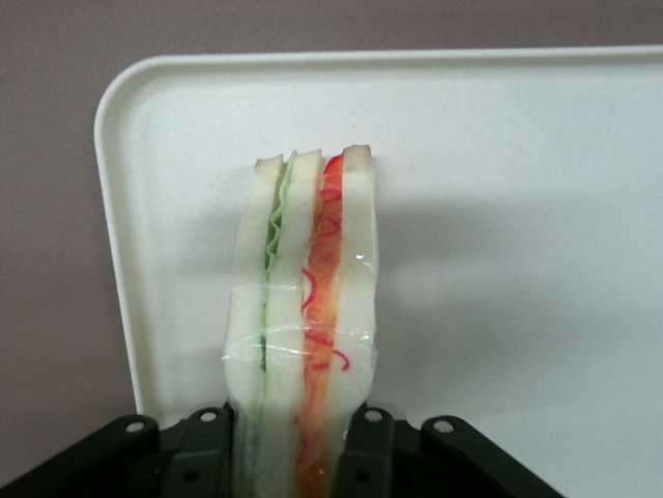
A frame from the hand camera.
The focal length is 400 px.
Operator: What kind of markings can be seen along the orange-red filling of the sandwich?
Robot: Thin, curvy red squiggles
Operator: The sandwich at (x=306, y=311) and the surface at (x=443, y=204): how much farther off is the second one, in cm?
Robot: ~7.1 cm.
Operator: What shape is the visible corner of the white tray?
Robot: Rounded
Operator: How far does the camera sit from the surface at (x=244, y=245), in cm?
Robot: ~13.9 cm.
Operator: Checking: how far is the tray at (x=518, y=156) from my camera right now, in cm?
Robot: ~19.0 cm.
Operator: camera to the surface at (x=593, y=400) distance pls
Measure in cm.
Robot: ~22.1 cm.
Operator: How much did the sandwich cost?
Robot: Can't tell from the photo
